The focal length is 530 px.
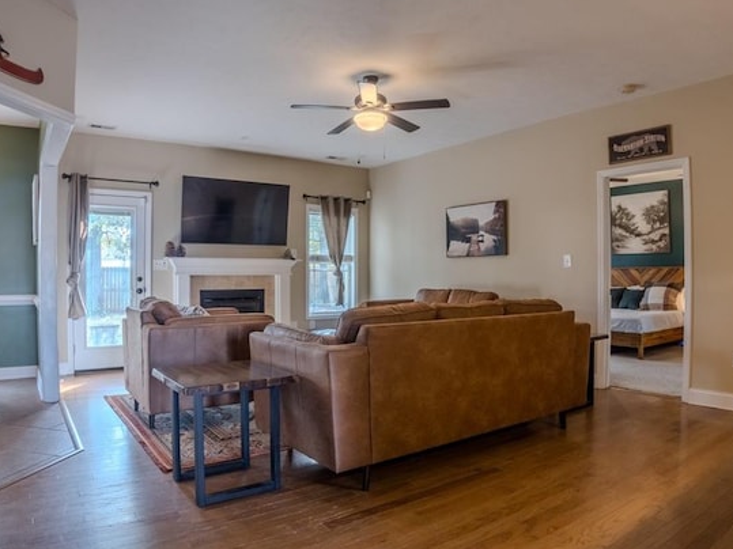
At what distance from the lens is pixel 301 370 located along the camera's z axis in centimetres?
281

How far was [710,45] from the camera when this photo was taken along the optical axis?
3.69 metres

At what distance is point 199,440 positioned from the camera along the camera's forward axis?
2.55 meters

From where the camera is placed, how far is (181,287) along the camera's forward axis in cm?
643

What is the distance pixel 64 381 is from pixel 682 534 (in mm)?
5580

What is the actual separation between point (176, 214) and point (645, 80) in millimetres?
5207

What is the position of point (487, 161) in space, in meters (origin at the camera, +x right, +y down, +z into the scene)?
(1.43, -1.34, 6.24)

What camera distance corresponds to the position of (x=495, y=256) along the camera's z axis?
6.18 metres

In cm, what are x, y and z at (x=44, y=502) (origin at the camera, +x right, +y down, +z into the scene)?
(-158, 112, 256)

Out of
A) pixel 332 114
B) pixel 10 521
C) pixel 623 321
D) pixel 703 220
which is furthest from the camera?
pixel 623 321

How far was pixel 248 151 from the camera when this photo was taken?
697 cm

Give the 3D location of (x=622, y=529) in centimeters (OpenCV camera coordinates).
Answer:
(111, 110, 228)

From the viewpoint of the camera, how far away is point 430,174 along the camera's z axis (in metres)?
7.03

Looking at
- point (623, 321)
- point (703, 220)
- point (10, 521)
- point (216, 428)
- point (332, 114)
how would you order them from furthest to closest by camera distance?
point (623, 321), point (332, 114), point (703, 220), point (216, 428), point (10, 521)

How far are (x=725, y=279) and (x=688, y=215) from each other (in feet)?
1.98

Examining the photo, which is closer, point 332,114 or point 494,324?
point 494,324

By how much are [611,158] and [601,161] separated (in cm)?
10

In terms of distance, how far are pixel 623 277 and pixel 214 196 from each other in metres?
6.70

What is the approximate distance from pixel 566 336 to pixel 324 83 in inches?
109

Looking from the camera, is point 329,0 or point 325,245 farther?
point 325,245

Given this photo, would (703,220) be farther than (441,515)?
Yes

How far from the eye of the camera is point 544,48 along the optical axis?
12.2ft

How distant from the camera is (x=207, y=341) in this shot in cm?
389
